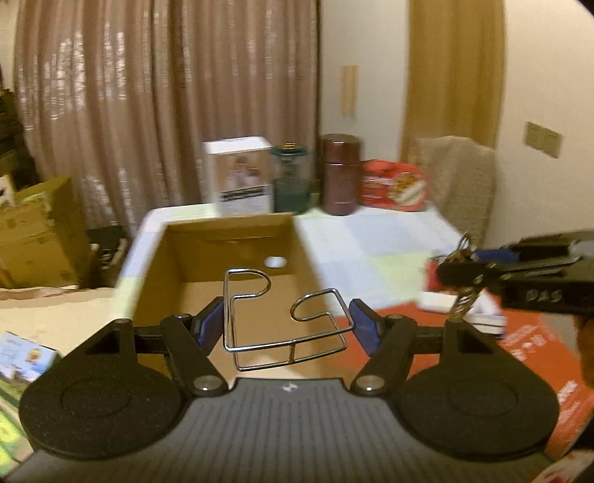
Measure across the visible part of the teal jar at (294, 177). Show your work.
Actual size ≈ 9.4 cm
Opposite edges: (274, 179), (311, 177)
Size in pixels = √((311 - 274)² + (179 - 177)²) = 37 px
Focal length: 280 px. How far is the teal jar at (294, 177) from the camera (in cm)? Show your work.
Depth = focal length · actual size / size in pixels = 280 · 9.4 / 37 = 71.1 cm
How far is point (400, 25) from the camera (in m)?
0.612
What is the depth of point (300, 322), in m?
0.413
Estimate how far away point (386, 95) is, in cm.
80.7
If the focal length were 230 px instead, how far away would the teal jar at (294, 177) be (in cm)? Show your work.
Depth = focal length · actual size / size in pixels = 230 · 9.4 / 37 = 58.4 cm
